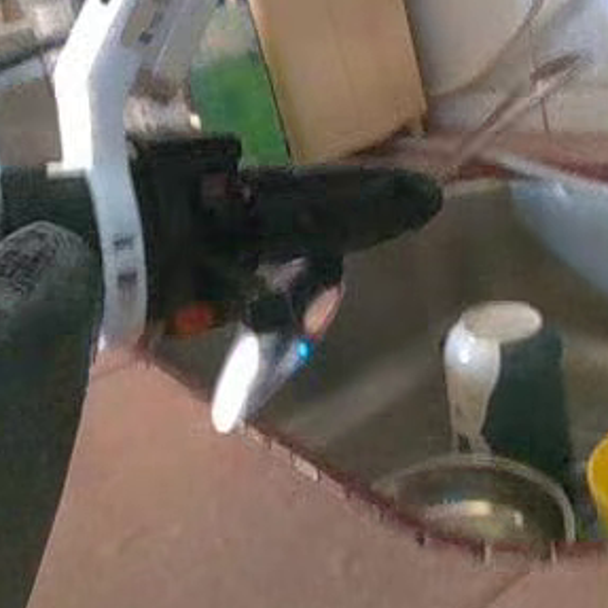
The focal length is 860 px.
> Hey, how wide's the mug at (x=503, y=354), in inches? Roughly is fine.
About 3 in across.
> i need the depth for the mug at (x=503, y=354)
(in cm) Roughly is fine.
Roughly 54 cm from the viewpoint.
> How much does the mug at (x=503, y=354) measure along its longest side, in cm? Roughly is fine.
My estimate is 10 cm.
